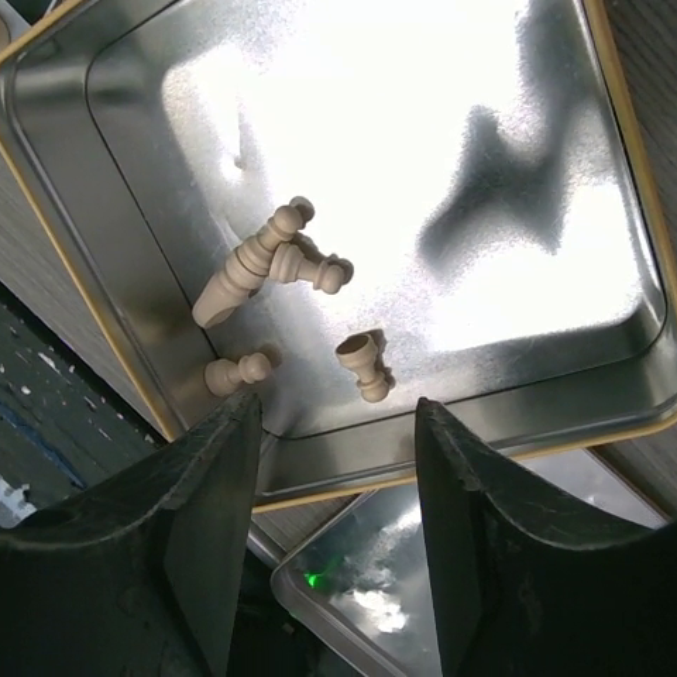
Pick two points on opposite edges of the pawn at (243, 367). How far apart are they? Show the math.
Real size ≈ 3.0 cm
Endpoints: (206, 384), (267, 358)
Apparent size = sqrt((267 - 206)^2 + (384 - 358)^2) = 66 px
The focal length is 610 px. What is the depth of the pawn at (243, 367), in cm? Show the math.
Distance from the camera = focal length * real size / apparent size = 610 * 3.0 / 66 = 27.7 cm
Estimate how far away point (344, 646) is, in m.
0.342
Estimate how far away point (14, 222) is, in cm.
28.6
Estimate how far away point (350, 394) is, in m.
0.268
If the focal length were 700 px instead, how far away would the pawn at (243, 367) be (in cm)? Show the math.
Distance from the camera = focal length * real size / apparent size = 700 * 3.0 / 66 = 31.8 cm
